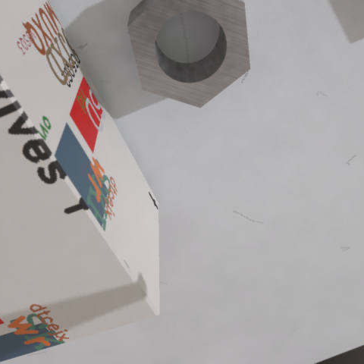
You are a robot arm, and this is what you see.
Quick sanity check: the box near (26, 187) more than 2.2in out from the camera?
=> yep
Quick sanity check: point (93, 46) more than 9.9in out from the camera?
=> nope
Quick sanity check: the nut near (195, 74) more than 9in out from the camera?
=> nope
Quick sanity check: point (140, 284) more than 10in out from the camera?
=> nope
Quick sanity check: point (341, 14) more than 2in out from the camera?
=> yep
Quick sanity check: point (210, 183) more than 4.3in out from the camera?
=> yep
